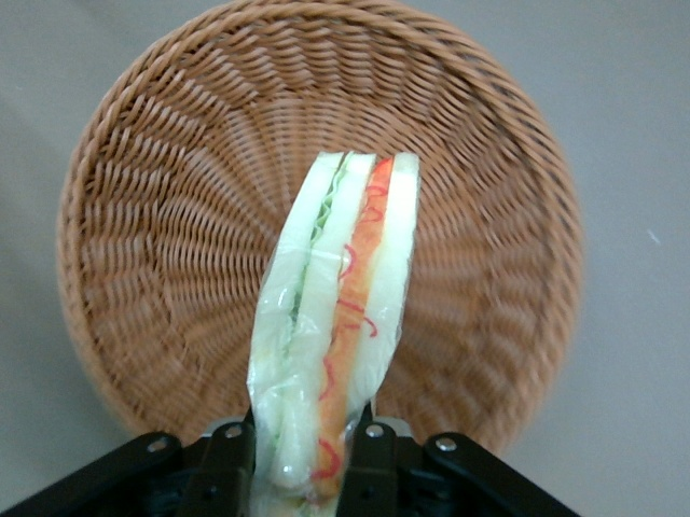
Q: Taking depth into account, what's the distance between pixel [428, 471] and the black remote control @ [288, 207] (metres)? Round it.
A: can't see any black remote control
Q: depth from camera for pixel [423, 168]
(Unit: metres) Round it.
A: approximately 0.25 m
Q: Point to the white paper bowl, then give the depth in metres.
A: white paper bowl not visible
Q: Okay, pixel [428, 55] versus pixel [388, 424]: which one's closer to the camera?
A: pixel [388, 424]
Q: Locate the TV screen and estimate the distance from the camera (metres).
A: no TV screen in view
